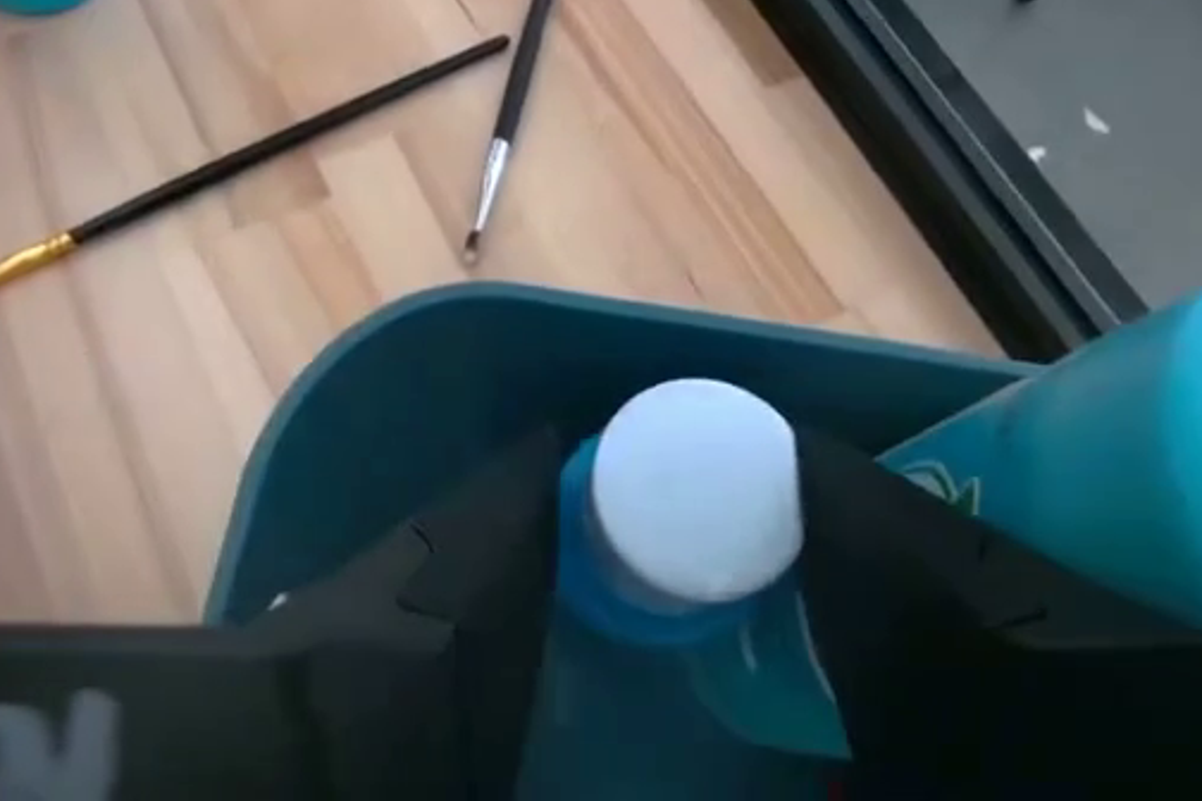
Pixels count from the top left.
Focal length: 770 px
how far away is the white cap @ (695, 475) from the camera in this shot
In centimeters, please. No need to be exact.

about 9 centimeters

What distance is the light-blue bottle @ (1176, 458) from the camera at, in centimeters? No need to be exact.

about 6 centimeters

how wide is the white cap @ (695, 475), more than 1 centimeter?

yes

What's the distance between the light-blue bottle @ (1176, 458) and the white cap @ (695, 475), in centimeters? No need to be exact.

about 5 centimeters

